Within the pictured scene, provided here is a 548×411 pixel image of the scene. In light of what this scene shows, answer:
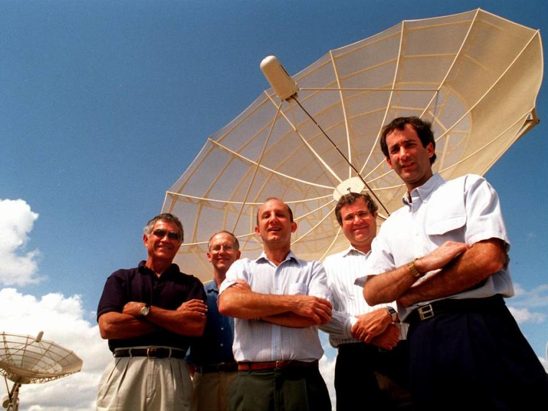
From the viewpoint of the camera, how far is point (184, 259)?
504 inches

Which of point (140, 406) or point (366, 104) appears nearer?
point (140, 406)

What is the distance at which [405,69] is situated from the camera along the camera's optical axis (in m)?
11.9

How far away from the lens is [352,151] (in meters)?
13.7

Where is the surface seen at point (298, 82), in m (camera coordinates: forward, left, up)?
(12.52, -0.79, 3.94)

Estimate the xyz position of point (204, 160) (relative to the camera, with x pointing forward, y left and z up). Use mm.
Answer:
(13299, 2373, 1556)

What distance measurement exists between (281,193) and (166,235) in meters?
9.42

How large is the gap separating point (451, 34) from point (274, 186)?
7.17 m

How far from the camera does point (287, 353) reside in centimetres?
341

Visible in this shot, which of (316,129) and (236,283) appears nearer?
(236,283)

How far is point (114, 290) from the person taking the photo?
450cm

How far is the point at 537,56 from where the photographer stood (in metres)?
9.07

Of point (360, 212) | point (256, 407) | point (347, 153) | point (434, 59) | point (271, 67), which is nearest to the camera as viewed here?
point (256, 407)

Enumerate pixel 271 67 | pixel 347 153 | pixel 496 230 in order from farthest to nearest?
1. pixel 347 153
2. pixel 271 67
3. pixel 496 230

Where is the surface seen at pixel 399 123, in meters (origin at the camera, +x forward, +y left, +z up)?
(3.70, -1.18, 0.77)

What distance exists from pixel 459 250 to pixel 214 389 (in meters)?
3.67

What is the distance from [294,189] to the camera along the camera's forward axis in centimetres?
1462

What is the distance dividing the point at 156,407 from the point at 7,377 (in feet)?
88.4

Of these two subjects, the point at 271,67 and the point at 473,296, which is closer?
the point at 473,296

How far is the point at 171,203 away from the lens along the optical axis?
12907 millimetres

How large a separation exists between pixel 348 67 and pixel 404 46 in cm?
175

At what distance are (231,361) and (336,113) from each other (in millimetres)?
10382

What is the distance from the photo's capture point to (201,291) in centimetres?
489
